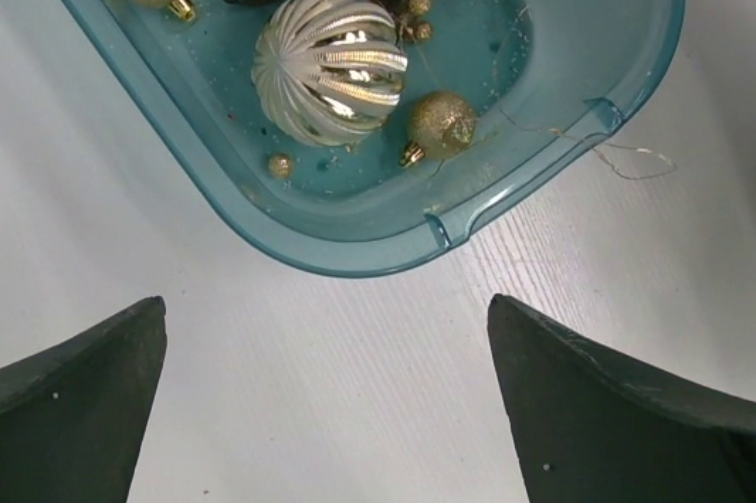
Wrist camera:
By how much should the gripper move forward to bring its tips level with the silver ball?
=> Around 14.0 cm to go.
